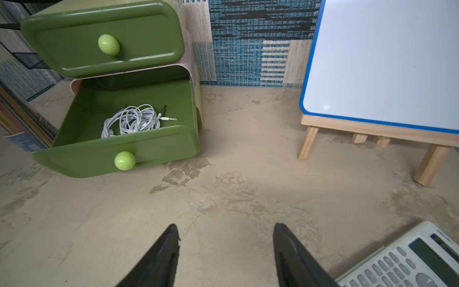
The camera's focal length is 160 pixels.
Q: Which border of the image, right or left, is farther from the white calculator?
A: Left
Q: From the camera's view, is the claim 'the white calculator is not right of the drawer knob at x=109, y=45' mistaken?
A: Yes
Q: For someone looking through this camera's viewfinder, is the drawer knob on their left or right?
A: Left
